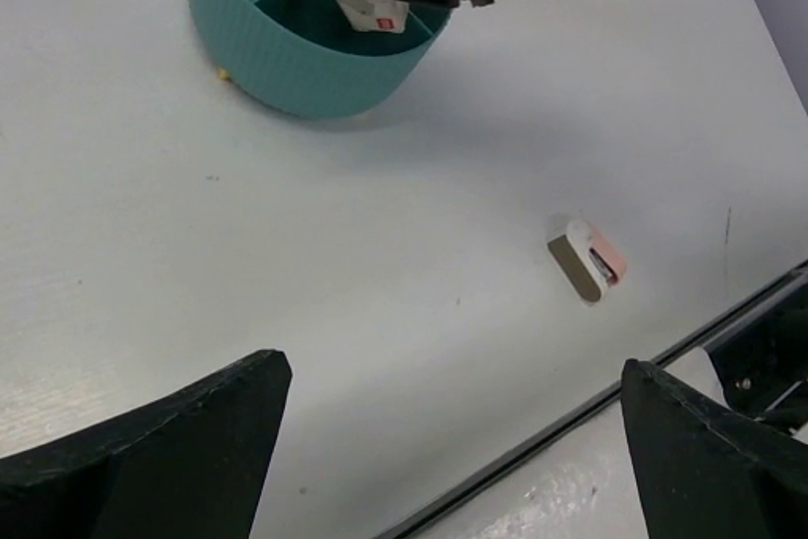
Relative to the jaws, the side-to-side position of the teal organiser bowl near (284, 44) is 9.7 cm left.
For the fingertips to be even with the teal organiser bowl, the arm must advance 22.6 cm.
